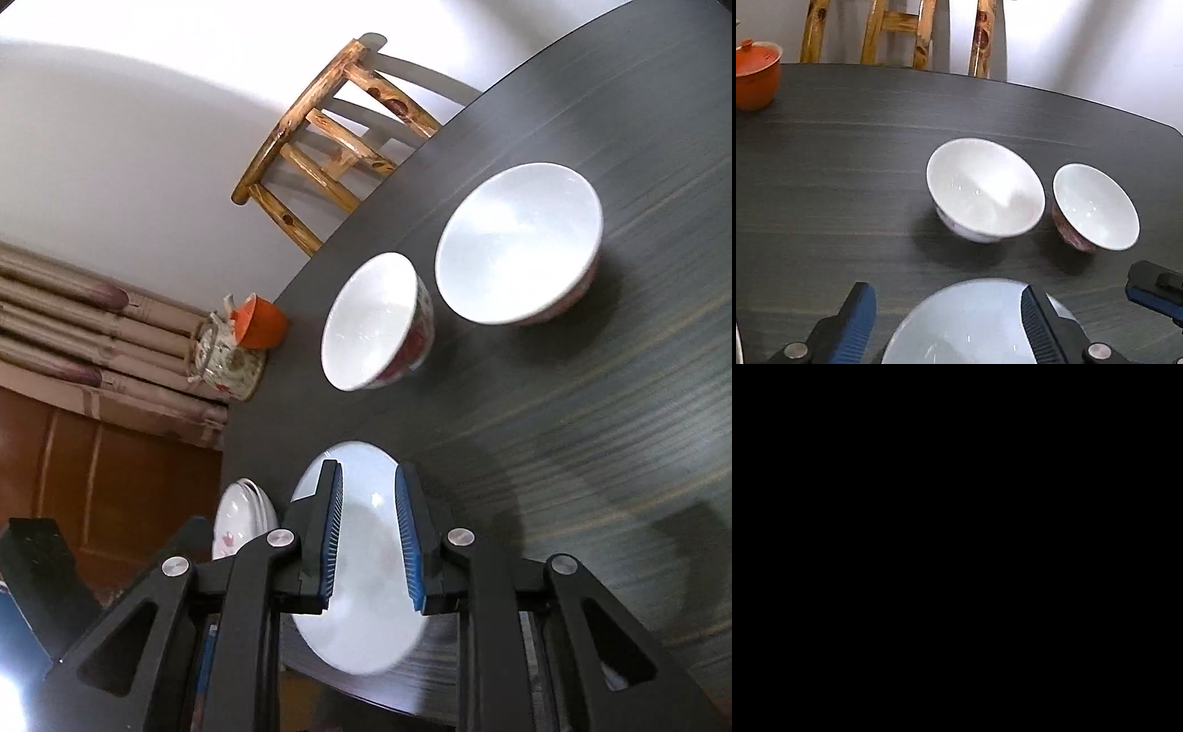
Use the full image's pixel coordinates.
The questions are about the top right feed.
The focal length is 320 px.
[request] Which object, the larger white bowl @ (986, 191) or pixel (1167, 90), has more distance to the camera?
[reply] Pixel (1167, 90), by depth.
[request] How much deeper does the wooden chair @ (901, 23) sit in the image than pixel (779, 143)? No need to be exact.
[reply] The gap is 9 inches.
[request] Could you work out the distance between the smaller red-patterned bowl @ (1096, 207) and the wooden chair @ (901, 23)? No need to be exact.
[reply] roughly 18 inches
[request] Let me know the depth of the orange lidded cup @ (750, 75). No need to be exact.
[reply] It's about 11 inches away.
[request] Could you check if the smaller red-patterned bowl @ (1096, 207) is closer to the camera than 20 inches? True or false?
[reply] True
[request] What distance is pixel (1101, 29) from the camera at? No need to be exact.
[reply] 25 inches from the camera.
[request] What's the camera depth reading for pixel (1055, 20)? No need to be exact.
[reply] Roughly 24 inches from the viewpoint.
